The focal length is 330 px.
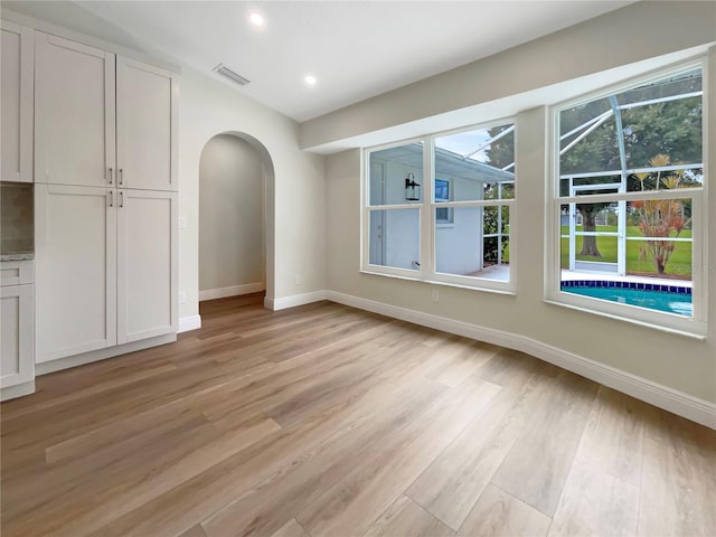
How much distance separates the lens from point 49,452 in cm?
168

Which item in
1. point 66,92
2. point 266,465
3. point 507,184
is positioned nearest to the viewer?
point 266,465

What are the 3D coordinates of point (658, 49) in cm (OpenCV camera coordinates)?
(182, -132, 200)

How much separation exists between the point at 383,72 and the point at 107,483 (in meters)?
3.66

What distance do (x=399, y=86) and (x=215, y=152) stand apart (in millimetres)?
3158

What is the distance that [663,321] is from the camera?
2.18m

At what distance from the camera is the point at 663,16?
198 cm

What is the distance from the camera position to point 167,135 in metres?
3.06

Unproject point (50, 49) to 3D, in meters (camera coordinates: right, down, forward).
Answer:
(-2.25, -1.61, 2.43)

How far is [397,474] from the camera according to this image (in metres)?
1.54

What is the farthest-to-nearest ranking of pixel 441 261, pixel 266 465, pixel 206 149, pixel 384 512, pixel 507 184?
pixel 206 149 > pixel 441 261 > pixel 507 184 > pixel 266 465 > pixel 384 512

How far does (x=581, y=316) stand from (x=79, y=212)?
4.01 meters

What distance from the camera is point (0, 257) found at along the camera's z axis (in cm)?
207

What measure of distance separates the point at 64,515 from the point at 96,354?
1843 millimetres

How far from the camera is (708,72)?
1.97 m

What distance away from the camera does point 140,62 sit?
2865 millimetres

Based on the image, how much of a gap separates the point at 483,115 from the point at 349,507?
323cm

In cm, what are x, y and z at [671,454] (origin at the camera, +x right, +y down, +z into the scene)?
(159, 94, 168)

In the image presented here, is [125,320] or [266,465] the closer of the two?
[266,465]

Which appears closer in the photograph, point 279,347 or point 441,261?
point 279,347

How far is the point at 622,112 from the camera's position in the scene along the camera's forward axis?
2430 millimetres

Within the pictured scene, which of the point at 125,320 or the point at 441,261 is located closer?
the point at 125,320

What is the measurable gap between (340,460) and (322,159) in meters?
4.22
